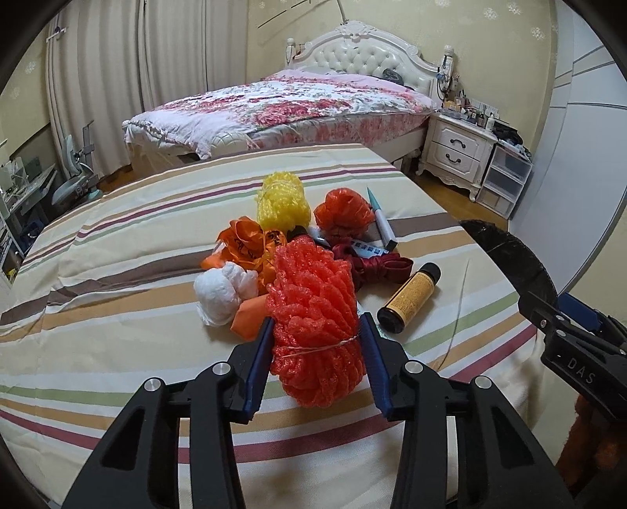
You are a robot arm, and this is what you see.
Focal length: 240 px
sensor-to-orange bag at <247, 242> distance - 18.1 cm
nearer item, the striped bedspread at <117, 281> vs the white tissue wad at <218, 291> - the white tissue wad
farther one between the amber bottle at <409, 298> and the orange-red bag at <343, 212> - the orange-red bag
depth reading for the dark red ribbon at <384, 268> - 18.5 cm
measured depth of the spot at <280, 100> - 76.6 cm
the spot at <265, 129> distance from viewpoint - 58.1 cm
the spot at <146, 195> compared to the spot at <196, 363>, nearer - the spot at <196, 363>
